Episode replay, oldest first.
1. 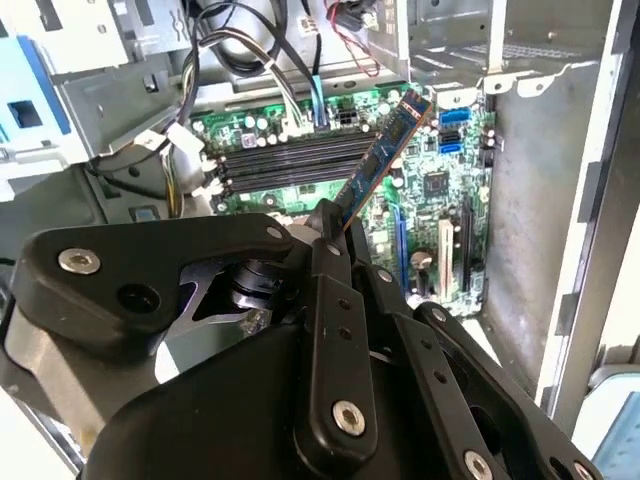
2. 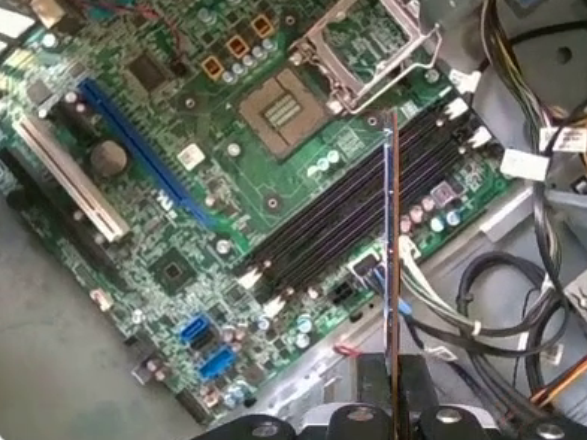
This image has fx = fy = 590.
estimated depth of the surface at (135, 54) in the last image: 34.7cm
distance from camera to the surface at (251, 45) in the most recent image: 34.0cm
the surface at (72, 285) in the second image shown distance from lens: 36.5cm
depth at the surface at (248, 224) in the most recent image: 35.3cm
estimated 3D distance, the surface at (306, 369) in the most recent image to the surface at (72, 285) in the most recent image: 14.9cm
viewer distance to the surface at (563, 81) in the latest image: 33.6cm
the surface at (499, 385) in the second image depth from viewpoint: 30.7cm
